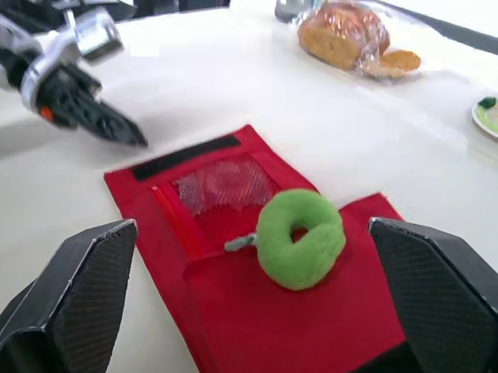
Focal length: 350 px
What's the green roll's width? Give it in mm. Digits only. 62
How far into the scene is the green roll, counting from the camera? Give it in mm. Digits only. 216
